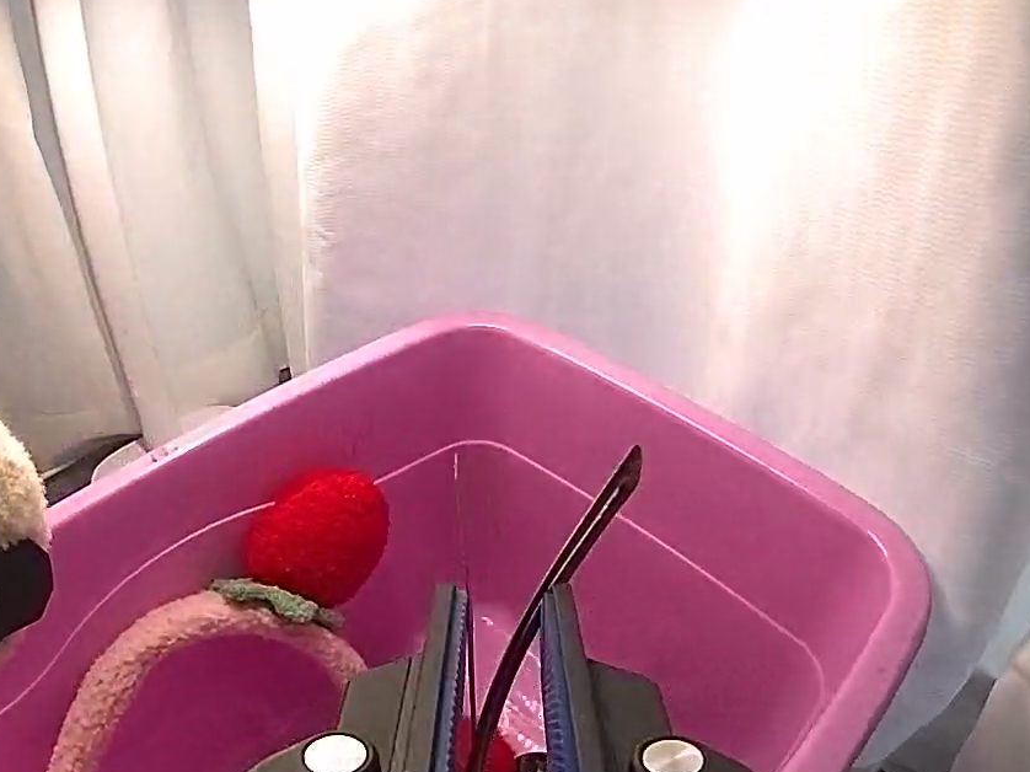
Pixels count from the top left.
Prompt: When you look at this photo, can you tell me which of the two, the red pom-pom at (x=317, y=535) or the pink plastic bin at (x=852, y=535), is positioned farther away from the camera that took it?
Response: red pom-pom

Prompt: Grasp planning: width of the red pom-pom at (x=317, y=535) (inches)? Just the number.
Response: 2.2

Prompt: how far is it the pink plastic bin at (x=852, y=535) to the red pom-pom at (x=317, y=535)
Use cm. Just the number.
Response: 20.7

